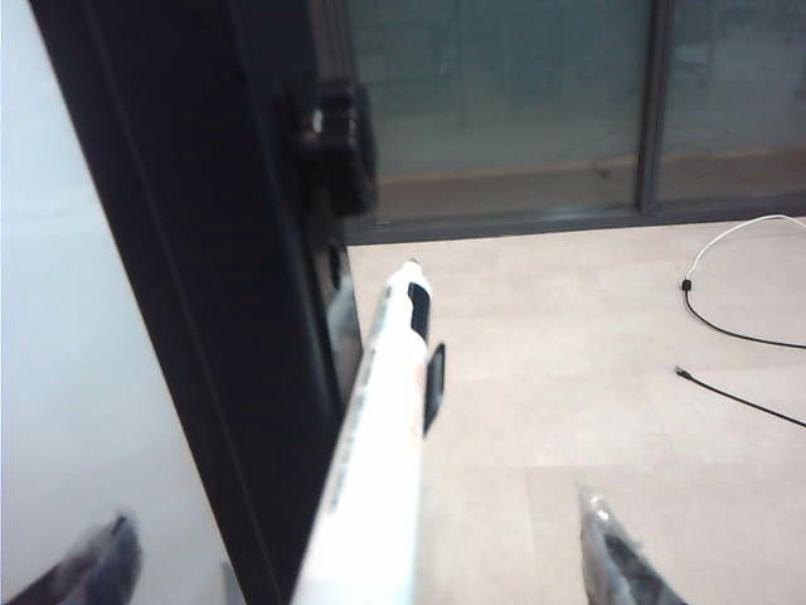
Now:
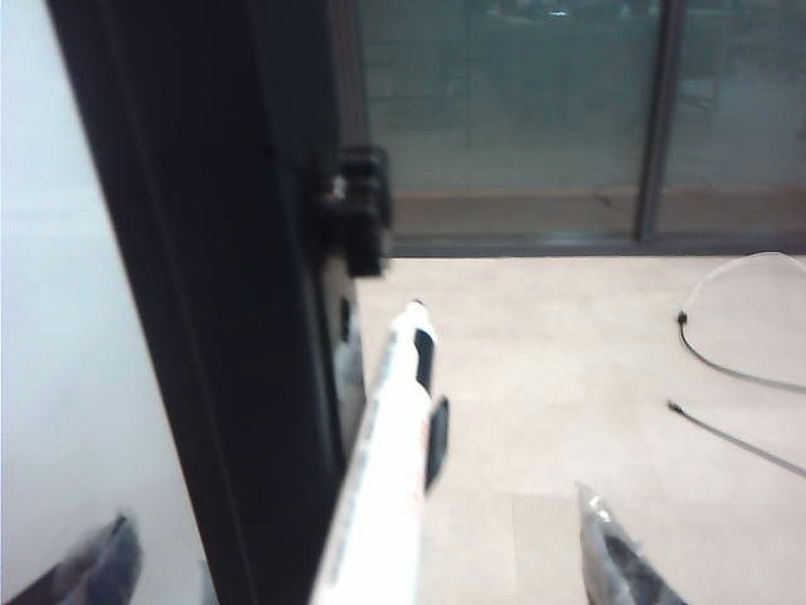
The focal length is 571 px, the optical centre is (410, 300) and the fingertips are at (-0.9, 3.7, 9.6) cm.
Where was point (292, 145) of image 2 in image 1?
[266, 76]
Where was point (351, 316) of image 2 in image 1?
[342, 265]
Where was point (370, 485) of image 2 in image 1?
[368, 421]
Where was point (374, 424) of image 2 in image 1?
[371, 370]
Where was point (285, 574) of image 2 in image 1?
[293, 520]
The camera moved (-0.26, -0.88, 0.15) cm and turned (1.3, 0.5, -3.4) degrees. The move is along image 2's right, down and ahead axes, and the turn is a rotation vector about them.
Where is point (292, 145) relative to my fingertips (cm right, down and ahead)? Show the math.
In image 1: (266, 76)
Lens distortion: small
Without the rotation = (266, 76) rotated by (-1.3, -0.5, 3.4) degrees = (275, 82)
Shift in y = 82 - 145 = -63 px
Pixels from centre = 82 - 300 = -218 px
Depth = (focal length · move down - pixels from centre · move ahead) / shift = (571 · (-0.88) - (-218) · 0.15) / (-63) = (-502.48 - (-32.7)) / (-63) = -469.78 / (-63) = 7.5 cm
Right of the camera = (x - centre x) · depth / focal length = (292 - 410) · 7.5 / 571 = -1.5 cm
Down from the camera = (y - centre y) · depth / focal length = (145 - 300) · 7.5 / 571 = -2.0 cm
From the fingertips = (right, down, depth) - fingertips = (-1.5, -2.0, 7.5) - (-0.9, 3.7, 9.6) = (-0.6, -5.7, -2.1) cm
Would the fingertips close on that exact spot? no
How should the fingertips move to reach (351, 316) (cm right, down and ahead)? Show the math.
In image 1: (342, 265)
Lens distortion: small
Without the rotation = (342, 265) rotated by (-1.3, -0.5, 3.4) degrees = (339, 274)
Shift in y = 274 - 316 = -42 px
Pixels from centre = 274 - 300 = -26 px
Depth = (focal length · move down - pixels from centre · move ahead) / shift = (571 · (-0.88) - (-26) · 0.15) / (-42) = (-502.48 - (-3.9)) / (-42) = -498.58 / (-42) = 11.9 cm
Right of the camera = (x - centre x) · depth / focal length = (351 - 410) · 11.9 / 571 = -1.2 cm
Down from the camera = (y - centre y) · depth / focal length = (316 - 300) · 11.9 / 571 = 0.3 cm
From the fingertips = (right, down, depth) - fingertips = (-1.2, 0.3, 11.9) - (-0.9, 3.7, 9.6) = (-0.3, -3.4, 2.3) cm
Would the fingertips close on that exact spot? no
